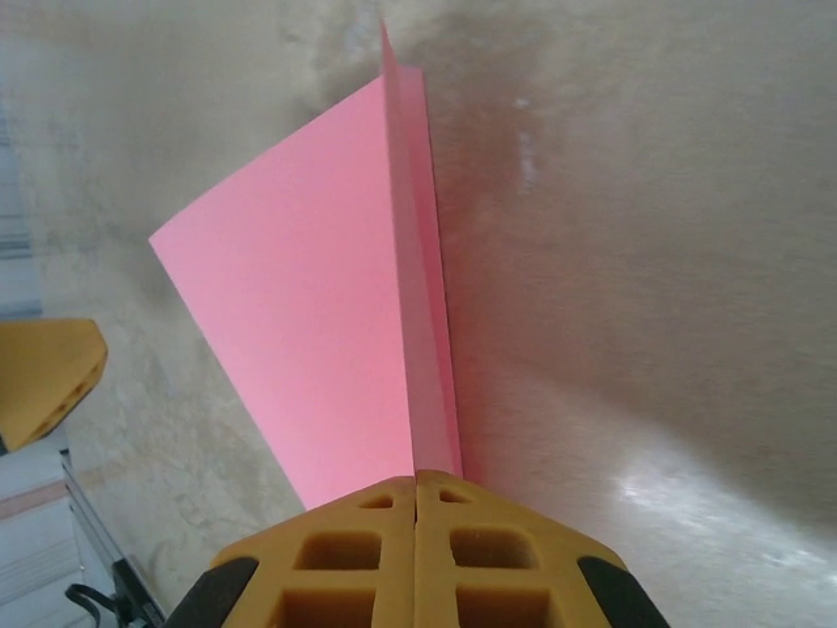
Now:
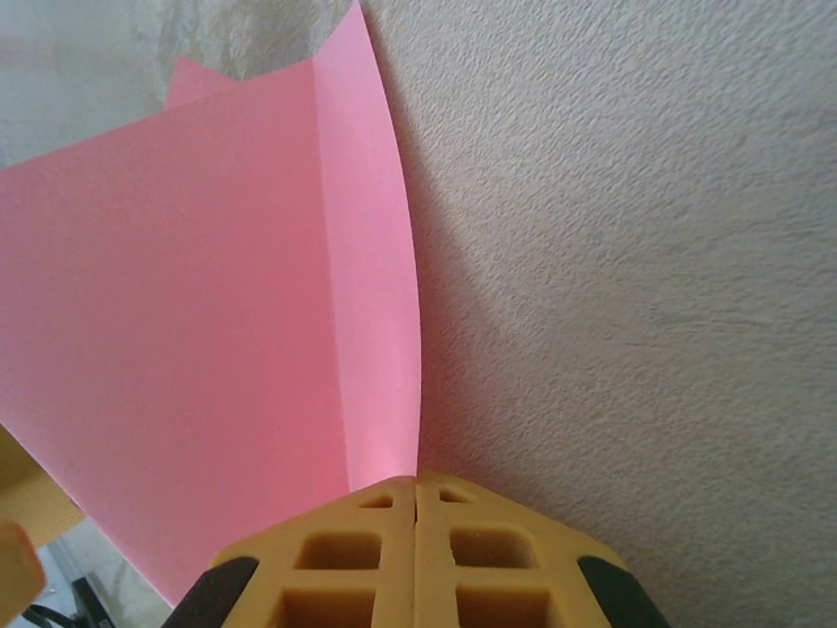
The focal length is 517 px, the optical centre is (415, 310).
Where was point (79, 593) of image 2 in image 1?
[119, 574]
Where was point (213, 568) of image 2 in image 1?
on the gripper
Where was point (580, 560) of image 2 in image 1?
on the gripper
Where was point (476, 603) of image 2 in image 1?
on the gripper
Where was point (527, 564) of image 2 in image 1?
on the gripper
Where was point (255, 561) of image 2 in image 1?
on the gripper
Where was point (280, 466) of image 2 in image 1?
hidden
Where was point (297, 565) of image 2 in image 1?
on the gripper
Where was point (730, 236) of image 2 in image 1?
out of view
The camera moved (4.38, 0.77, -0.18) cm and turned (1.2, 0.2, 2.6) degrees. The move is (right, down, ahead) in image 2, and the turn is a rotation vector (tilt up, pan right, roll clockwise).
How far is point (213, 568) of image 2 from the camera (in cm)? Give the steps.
Same point in image 1: it moves with the camera, so can't triangulate
Depth by eye ≈ 6.1 cm
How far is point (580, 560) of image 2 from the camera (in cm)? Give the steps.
Same point in image 1: it moves with the camera, so can't triangulate
Depth by eye ≈ 6.2 cm
